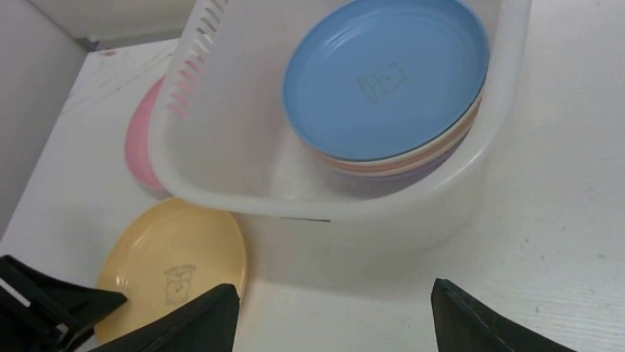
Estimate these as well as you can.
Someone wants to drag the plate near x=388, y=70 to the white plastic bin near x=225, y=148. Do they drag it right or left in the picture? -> Left.
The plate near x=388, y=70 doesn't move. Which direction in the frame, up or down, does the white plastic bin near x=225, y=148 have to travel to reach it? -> Up.
